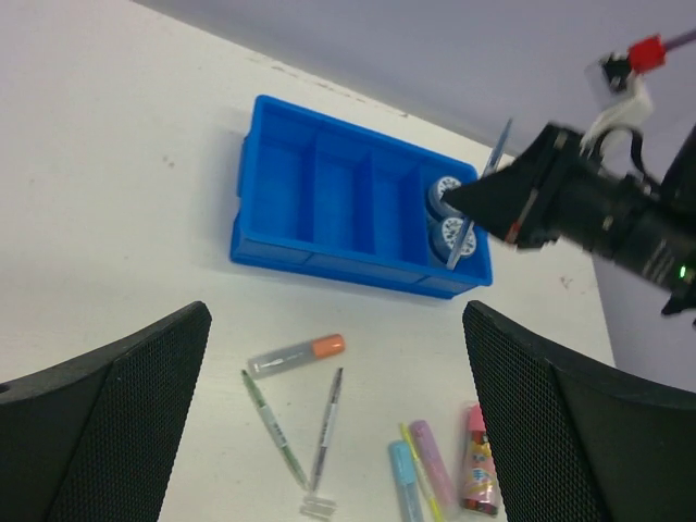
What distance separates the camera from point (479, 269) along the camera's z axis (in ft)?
1.95

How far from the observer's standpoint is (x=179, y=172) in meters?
0.52

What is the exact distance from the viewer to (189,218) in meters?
0.51

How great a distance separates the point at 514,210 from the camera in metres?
0.34

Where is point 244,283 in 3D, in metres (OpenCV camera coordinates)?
(-0.132, 0.023, 0.507)

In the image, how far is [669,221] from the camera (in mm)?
276

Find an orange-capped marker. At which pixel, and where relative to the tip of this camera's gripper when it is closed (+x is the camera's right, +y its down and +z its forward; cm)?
(297, 356), offset (-5.8, 8.2, 34.3)

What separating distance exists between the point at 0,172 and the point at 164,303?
0.692 ft

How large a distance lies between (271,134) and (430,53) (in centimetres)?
30.3

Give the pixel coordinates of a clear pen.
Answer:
(461,241)

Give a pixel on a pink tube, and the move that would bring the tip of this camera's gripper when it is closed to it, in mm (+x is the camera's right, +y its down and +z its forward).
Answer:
(476, 462), offset (161, 225, 380)

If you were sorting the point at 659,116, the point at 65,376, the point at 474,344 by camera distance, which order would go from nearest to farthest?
the point at 65,376
the point at 474,344
the point at 659,116

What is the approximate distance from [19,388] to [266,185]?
50.7cm

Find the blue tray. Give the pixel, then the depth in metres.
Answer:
(285, 207), 0.566 metres

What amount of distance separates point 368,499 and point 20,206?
488 millimetres

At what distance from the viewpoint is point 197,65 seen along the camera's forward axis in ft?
1.93

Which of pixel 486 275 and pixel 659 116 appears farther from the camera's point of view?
pixel 659 116

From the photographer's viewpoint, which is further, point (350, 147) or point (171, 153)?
point (350, 147)

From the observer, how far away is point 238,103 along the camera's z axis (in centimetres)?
59.6

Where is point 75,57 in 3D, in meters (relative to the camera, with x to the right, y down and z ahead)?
(-0.341, -0.253, 0.512)

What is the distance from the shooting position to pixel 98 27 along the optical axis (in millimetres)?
540
